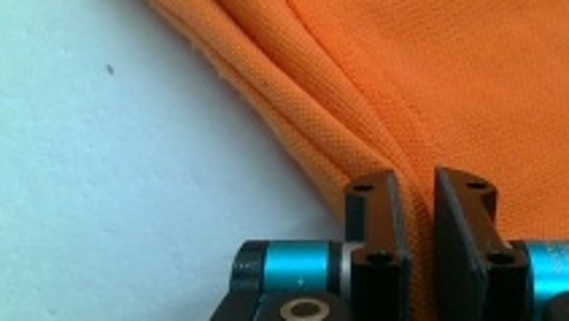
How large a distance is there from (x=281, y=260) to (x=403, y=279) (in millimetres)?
18

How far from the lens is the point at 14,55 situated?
0.140m

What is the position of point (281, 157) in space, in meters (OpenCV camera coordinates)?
(0.000, 0.000, 0.119)

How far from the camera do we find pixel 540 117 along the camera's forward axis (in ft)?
0.407

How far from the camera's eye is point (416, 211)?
10.1 cm

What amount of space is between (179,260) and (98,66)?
0.170 feet

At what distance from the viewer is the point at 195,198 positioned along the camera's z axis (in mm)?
121

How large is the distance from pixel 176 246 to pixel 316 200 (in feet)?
0.093

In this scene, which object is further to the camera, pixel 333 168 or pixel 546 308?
pixel 333 168

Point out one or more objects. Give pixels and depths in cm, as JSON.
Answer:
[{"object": "orange hem", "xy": [306, 66], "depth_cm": 11.5}]

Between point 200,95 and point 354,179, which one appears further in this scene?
point 200,95

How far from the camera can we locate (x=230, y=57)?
0.119m

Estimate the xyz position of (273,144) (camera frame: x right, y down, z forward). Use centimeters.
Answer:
(-0.2, -0.3, 12.2)

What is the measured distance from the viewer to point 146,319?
0.106m

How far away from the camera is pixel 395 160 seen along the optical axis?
0.343ft

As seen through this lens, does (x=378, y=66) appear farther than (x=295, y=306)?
Yes

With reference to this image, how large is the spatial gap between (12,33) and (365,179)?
9.3 centimetres

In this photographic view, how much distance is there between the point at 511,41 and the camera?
13.8cm
